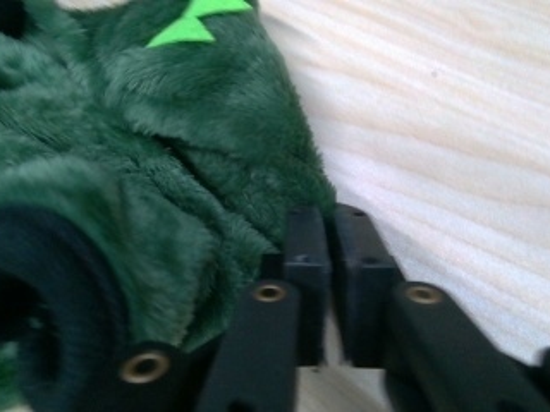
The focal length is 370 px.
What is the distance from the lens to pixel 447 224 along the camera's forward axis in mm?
118

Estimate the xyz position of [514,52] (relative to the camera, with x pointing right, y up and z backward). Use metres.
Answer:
(0.094, 0.060, -0.142)

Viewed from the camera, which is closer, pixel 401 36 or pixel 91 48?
pixel 91 48

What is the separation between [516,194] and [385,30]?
8.5 centimetres

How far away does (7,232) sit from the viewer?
0.077 meters

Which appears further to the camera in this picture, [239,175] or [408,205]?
[408,205]

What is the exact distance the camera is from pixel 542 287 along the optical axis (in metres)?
0.107

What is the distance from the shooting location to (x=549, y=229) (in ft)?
0.371

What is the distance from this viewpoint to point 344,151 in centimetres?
13.3

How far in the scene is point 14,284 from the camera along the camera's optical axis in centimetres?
8.1

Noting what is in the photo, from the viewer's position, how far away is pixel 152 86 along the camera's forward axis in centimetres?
9.9

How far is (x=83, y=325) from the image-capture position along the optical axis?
75mm

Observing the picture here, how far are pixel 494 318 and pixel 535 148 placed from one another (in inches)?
2.42

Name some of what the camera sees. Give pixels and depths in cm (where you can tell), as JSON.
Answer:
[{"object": "dark cuff", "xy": [7, 290]}, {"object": "fleece", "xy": [136, 129], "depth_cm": 10.3}]

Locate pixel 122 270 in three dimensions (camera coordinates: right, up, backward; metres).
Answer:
(-0.033, -0.014, -0.081)

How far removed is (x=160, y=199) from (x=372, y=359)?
0.202 feet

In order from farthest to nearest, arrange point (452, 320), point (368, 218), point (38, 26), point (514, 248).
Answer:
point (38, 26), point (514, 248), point (368, 218), point (452, 320)

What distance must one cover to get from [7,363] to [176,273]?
0.049 meters
